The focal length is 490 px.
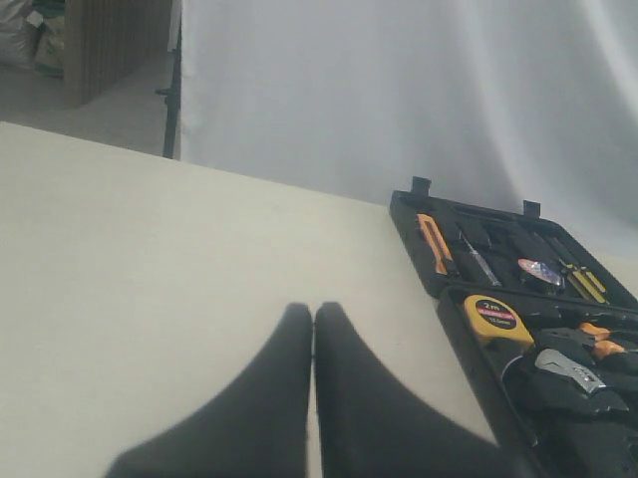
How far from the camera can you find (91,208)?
1.536 feet

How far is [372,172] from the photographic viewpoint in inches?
27.20

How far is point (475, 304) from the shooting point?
1.399ft

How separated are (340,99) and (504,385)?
41.9 centimetres

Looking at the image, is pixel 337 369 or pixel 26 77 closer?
pixel 337 369

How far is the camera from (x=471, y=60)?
0.618 metres

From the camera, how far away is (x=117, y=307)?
365 mm

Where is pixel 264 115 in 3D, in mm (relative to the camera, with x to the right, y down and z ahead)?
(-71, -138, 666)

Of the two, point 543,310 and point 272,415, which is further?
point 543,310

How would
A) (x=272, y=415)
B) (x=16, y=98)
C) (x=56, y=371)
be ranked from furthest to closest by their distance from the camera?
(x=16, y=98) → (x=56, y=371) → (x=272, y=415)

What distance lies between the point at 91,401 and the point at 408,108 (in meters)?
0.507

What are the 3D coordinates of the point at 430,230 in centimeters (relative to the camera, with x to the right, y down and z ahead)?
(12.7, 1.5, 55.2)

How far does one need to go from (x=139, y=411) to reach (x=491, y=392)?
0.777 ft

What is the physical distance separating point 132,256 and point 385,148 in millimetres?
379

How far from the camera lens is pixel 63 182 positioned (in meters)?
0.495

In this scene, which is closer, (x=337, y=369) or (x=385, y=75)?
(x=337, y=369)

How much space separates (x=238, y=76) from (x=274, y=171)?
5.49 inches

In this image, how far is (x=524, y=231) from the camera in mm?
619

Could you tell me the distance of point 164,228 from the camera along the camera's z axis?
1.538 ft

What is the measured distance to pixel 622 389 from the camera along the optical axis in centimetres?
36.5

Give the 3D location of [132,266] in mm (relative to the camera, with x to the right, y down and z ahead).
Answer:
(-154, 41, 410)

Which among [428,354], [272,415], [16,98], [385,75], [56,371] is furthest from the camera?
[16,98]

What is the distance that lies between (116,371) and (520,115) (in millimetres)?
567
